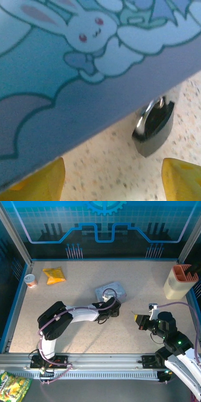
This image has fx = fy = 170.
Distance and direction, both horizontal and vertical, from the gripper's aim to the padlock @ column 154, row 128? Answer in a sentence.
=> Centering the claw on the padlock @ column 154, row 128 means moving it 1.0in right and 0.6in up.
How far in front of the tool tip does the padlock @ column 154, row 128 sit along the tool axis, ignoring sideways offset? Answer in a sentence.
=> The padlock @ column 154, row 128 lies ahead of the gripper tips, along the gripper axis, by 0.6in.
